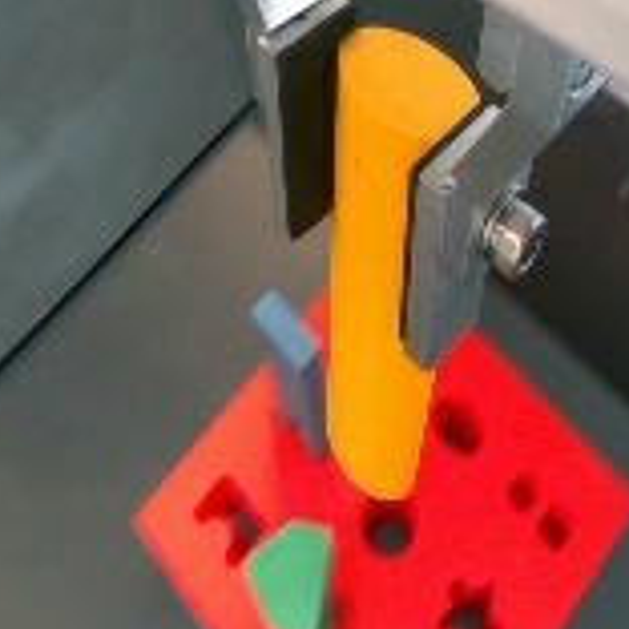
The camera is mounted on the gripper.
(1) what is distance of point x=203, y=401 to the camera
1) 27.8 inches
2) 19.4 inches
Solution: 2
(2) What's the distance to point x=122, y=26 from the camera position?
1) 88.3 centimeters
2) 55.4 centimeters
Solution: 2
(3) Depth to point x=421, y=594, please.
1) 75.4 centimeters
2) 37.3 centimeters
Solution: 2
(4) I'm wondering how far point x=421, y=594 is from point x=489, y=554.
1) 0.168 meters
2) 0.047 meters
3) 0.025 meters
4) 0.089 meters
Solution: 2
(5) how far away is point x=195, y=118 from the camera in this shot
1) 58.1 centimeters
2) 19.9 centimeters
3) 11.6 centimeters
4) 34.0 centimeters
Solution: 1
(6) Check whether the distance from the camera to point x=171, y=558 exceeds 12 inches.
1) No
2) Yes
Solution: 2
